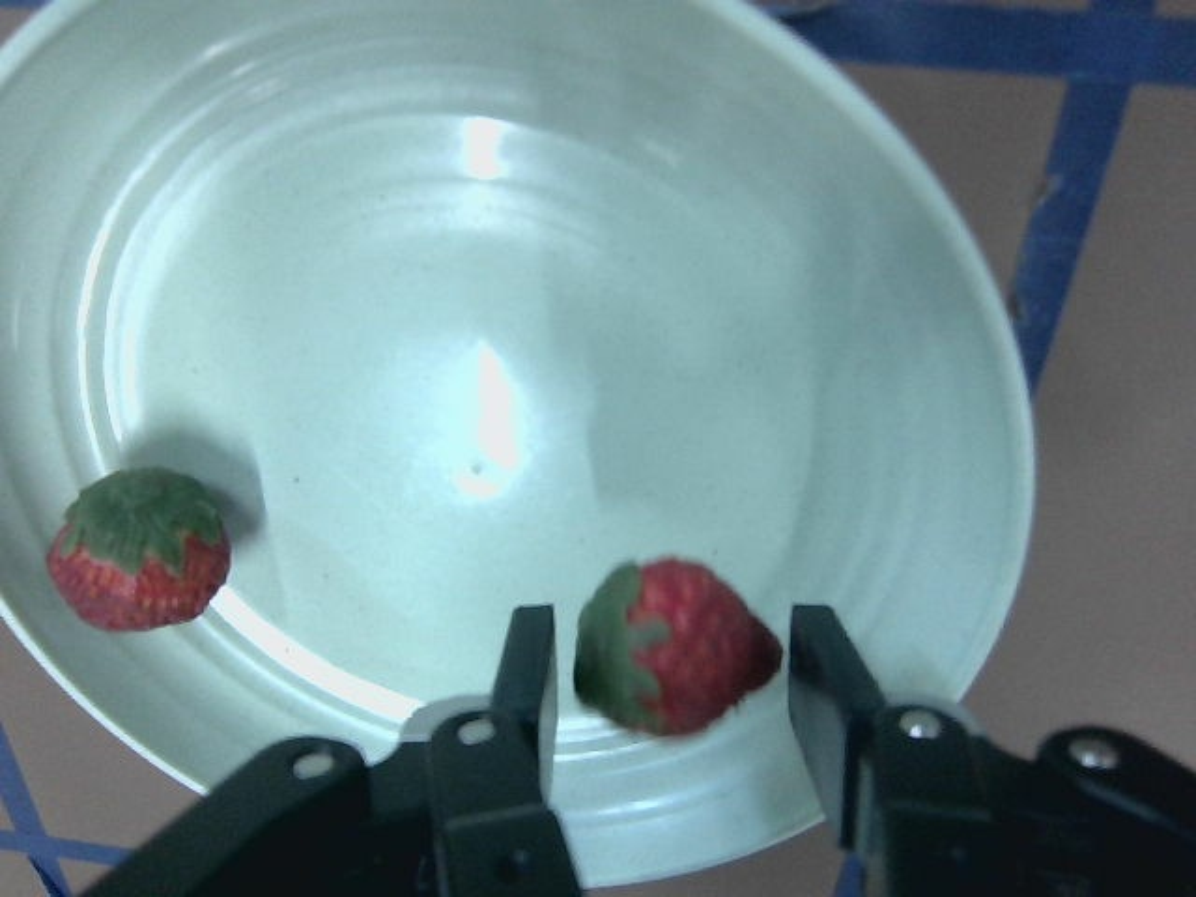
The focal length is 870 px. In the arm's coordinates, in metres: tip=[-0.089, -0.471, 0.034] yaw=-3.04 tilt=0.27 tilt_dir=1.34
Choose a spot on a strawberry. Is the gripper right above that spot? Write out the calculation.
Strawberry: pixel (675, 649)
Where the gripper would land: (676, 657)
Error right in the image ~ 0.001 m
Error up in the image ~ 0.017 m
Image right, in the arm's axes = (cos(yaw), sin(yaw)) = (cos(-3.04), sin(-3.04)) = (-0.995, -0.101)
Image up, in the arm's axes = (-sin(yaw), cos(yaw)) = (0.101, -0.995)
Move = error right * image right + error up * image up = 0.001 * (-0.995, -0.101) + 0.017 * (0.101, -0.995) = (0.001, -0.017) m
New position = tip + move = (-0.089, -0.471) + (0.001, -0.017) = (-0.088, -0.488) m
Distance to move = sqrt(0.001**2 + (-0.017)**2) = 0.017 m
Lined up (within 0.02 m)? 0.017 < 0.02, so yes
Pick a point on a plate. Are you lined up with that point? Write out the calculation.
Plate: pixel (509, 299)
Where the gripper would land: (676, 657)
Error right in the image ~ -0.035 m
Error up in the image ~ 0.056 m
Image right, in the arm's axes = (cos(yaw), sin(yaw)) = (cos(-3.04), sin(-3.04)) = (-0.995, -0.101)
Image up, in the arm's axes = (-sin(yaw), cos(yaw)) = (0.101, -0.995)
Move = error right * image right + error up * image up = -0.035 * (-0.995, -0.101) + 0.056 * (0.101, -0.995) = (0.040, -0.052) m
New position = tip + move = (-0.089, -0.471) + (0.040, -0.052) = (-0.049, -0.523) m
Distance to move = sqrt(0.040**2 + (-0.052)**2) = 0.066 m
Lined up (within 0.02 m)? 0.066 >= 0.02, so no
